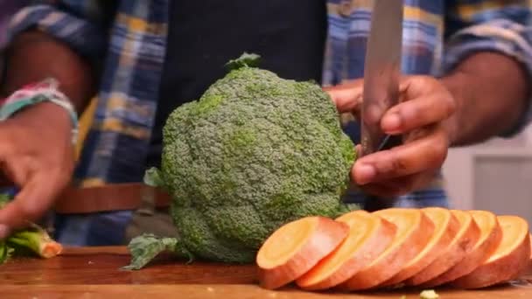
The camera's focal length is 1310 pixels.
**Please give distance of the broccoli at pixel x=247, y=165 from the stack of sweet potato slices at pixel x=395, y=249.**
~14.9 cm

**Along whichever side is longest, how long is the broccoli?**
~20.6 cm

